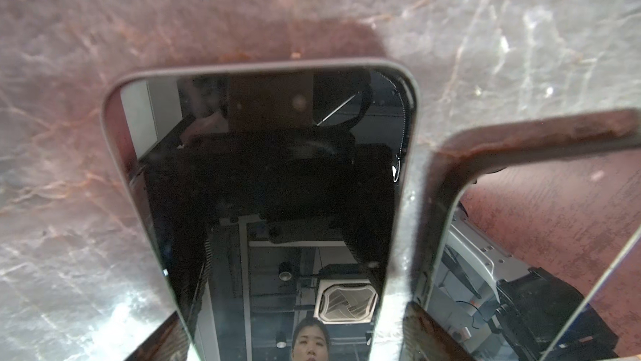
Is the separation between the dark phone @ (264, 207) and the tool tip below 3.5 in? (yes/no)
yes
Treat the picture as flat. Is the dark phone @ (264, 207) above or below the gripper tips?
above
